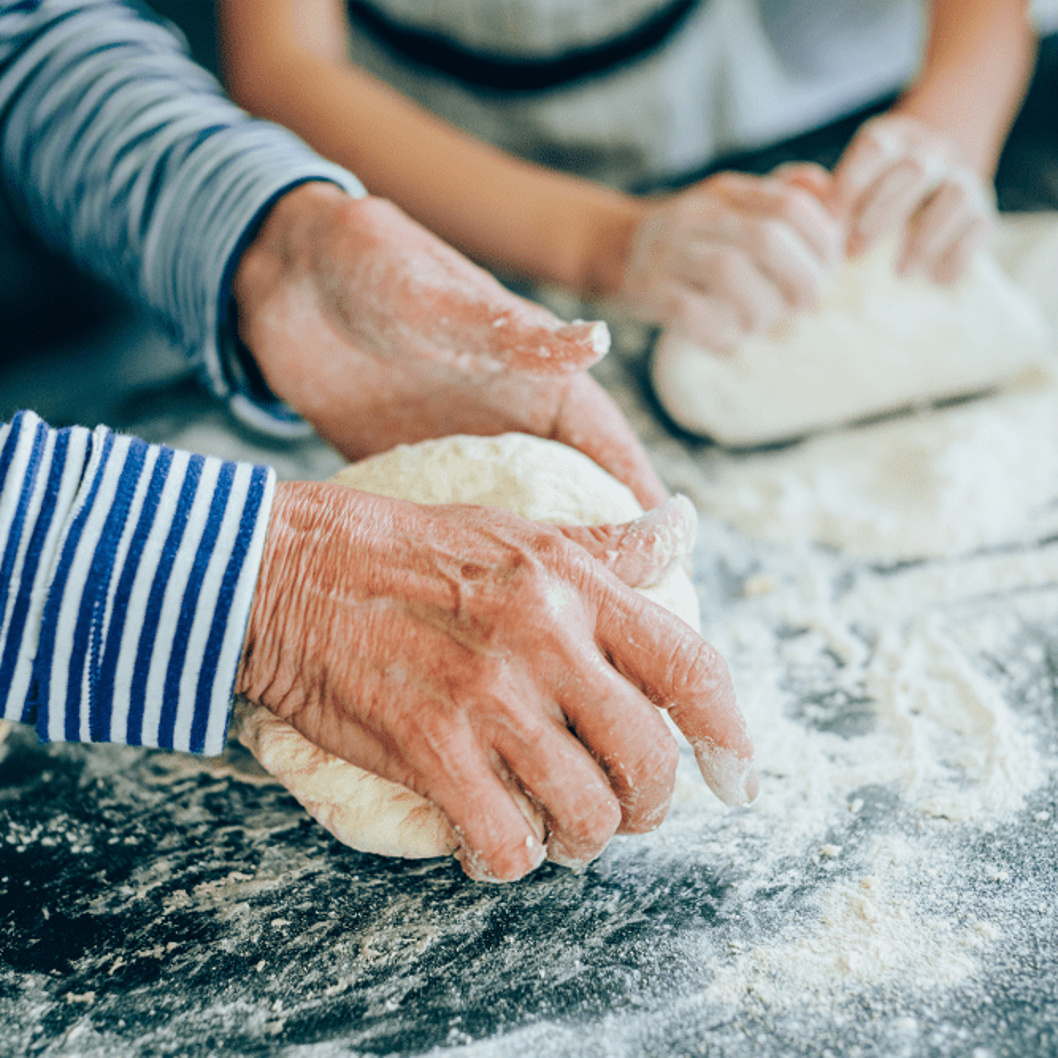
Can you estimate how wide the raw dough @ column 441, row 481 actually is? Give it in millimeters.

Best guess: 155 mm.

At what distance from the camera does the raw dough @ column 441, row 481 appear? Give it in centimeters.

Maybe 47.6 cm.

